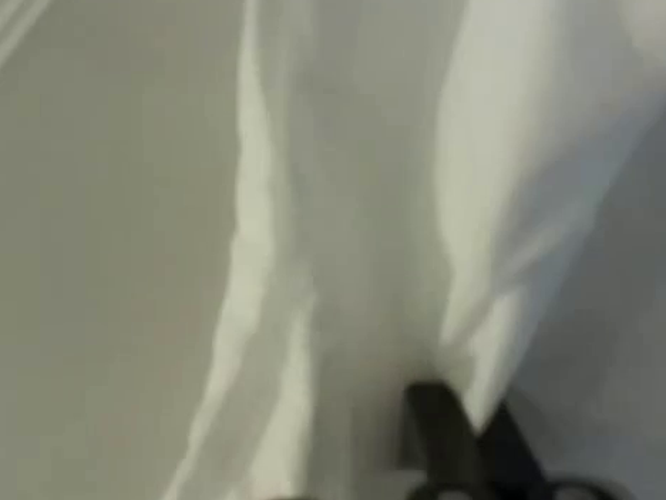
Tell me the distance from the viewpoint to the spot at pixel (342, 183).
=> 16.9 centimetres
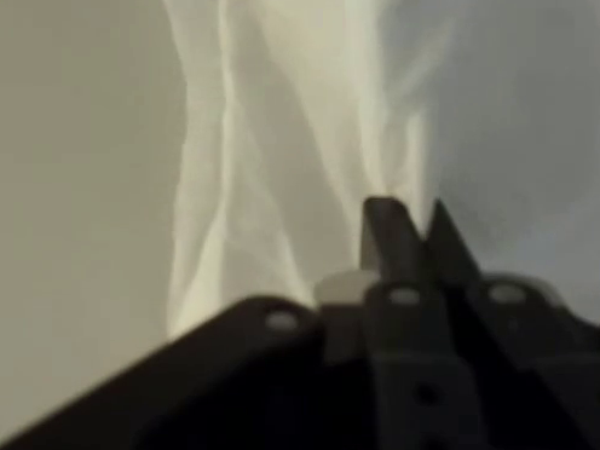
Tell me the distance from the viewpoint to the spot at pixel (91, 134).
=> 21.2 centimetres
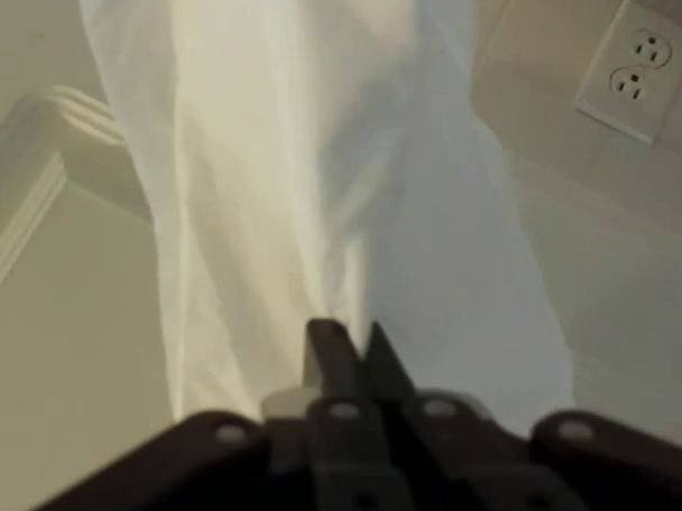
Tell me the distance from the viewpoint to the spot at pixel (480, 334).
=> 18.4 centimetres
